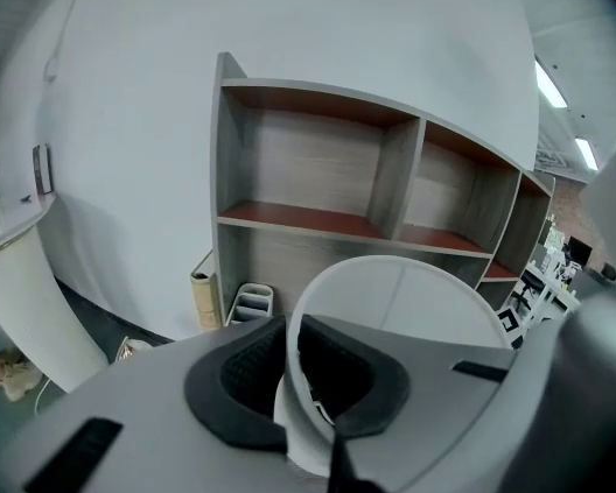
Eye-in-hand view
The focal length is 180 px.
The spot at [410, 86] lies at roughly 0.28m from the camera.
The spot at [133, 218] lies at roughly 0.39m from the camera.
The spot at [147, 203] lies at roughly 0.37m from the camera.
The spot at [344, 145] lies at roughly 0.34m from the camera.
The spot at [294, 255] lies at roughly 0.46m from the camera.
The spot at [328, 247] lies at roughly 0.45m from the camera.
